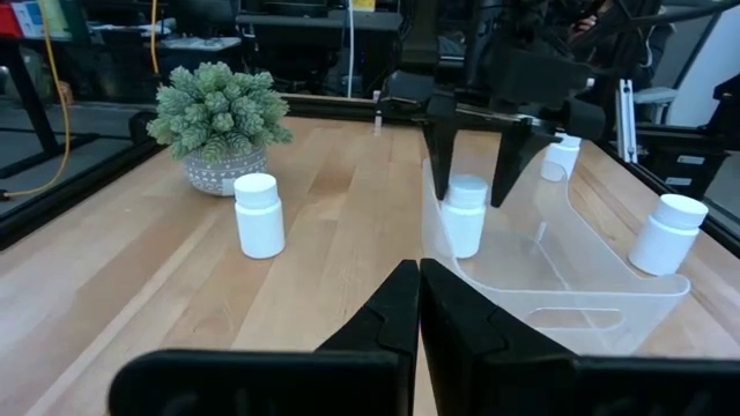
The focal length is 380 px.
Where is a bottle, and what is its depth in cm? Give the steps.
Location: (258, 206)
Opposite edges: (255, 173), (263, 258)
Size in the image = √((263 - 255)² + (258 - 173)²) = 85 px
Physical size ≈ 8.0 cm
Depth = focal length × physical size / size in the image = 380 × 8.0 / 85 = 35.8 cm
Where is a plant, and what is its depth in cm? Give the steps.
Location: (222, 110)
Opposite edges: (149, 122), (283, 101)
Size in the image = √((283 - 149)² + (122 - 101)²) = 136 px
Physical size ≈ 14.6 cm
Depth = focal length × physical size / size in the image = 380 × 14.6 / 136 = 40.8 cm
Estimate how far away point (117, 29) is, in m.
2.198
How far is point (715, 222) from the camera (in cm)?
44.7
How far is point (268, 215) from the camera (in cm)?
33.7
